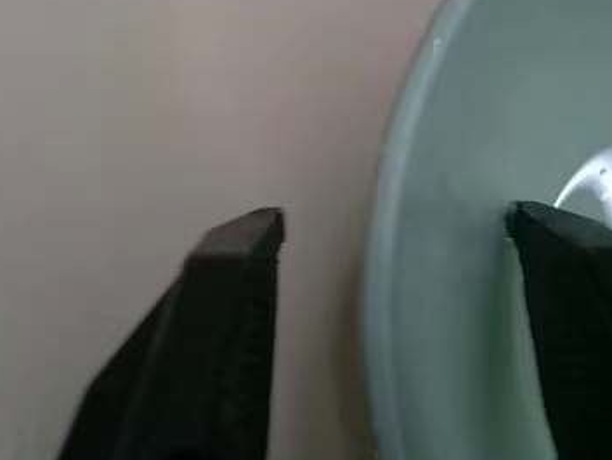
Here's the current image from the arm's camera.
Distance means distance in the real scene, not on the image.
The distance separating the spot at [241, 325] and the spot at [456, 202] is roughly 0.03 meters.
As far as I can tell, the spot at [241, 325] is 0.07 meters from the camera.
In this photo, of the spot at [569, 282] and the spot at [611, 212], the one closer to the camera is the spot at [569, 282].
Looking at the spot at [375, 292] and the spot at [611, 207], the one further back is the spot at [611, 207].
